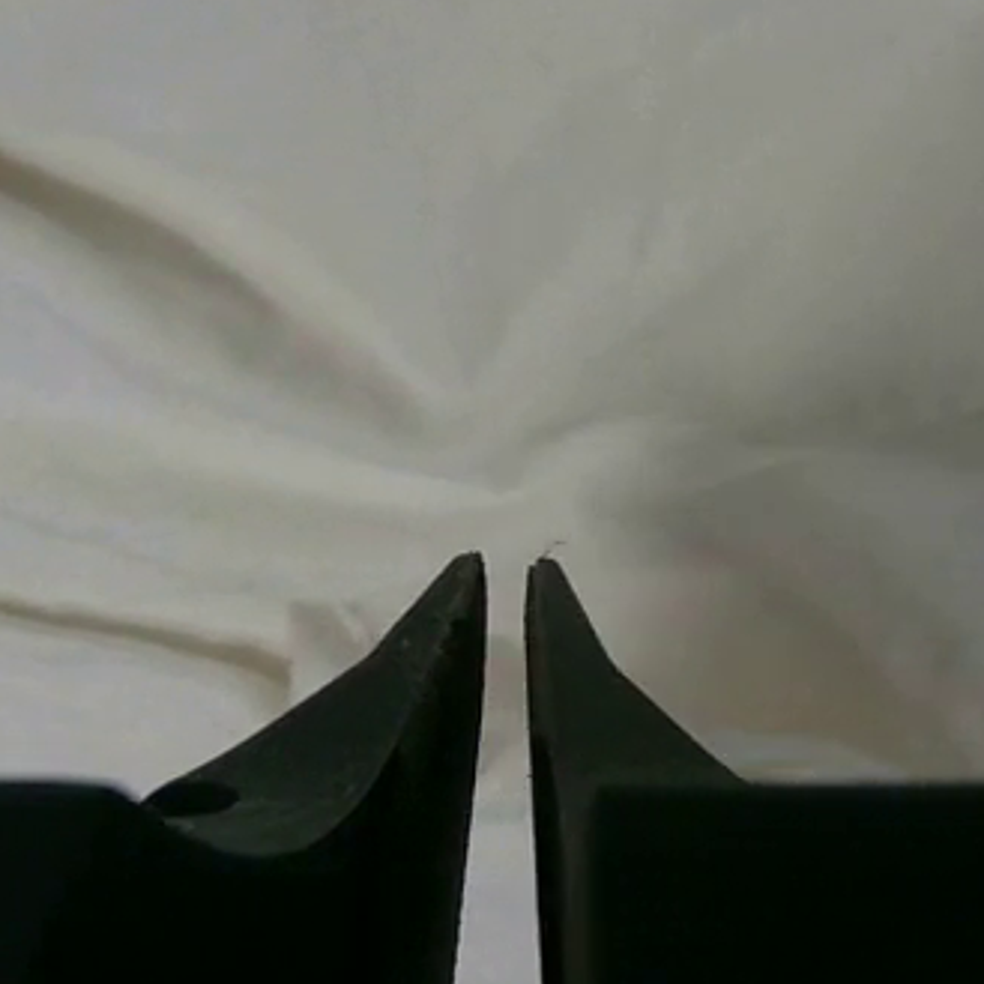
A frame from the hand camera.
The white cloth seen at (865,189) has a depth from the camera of 6.0 inches.
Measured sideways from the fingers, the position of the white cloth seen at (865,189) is 1.8 inches to the right.
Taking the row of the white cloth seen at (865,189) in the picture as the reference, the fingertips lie below it.
